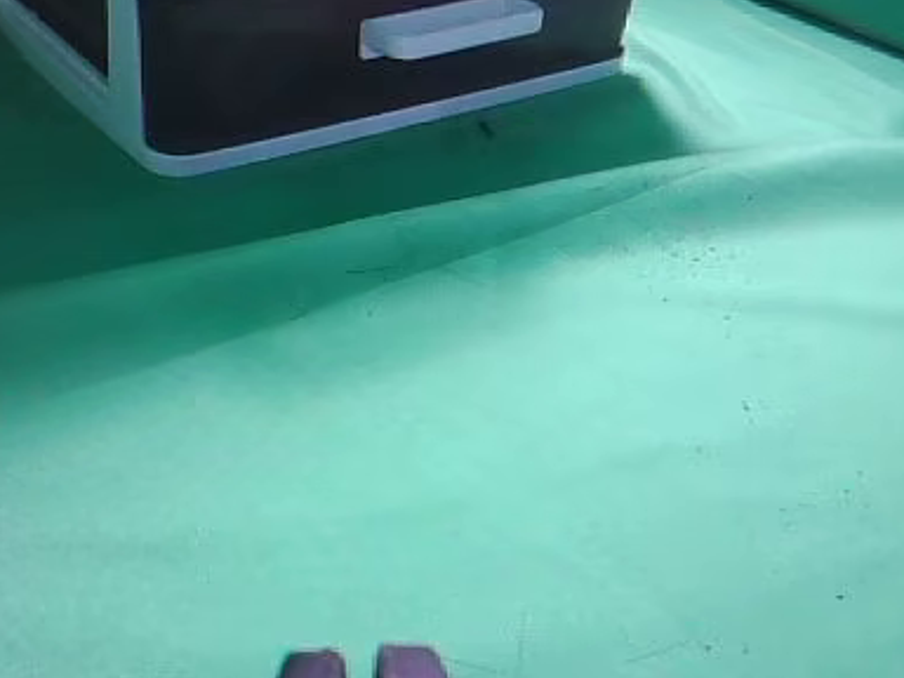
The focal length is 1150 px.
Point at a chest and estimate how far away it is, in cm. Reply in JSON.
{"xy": [300, 22], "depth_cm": 58.3}
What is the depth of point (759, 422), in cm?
47.8
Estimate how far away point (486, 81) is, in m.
0.676
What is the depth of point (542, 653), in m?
0.374
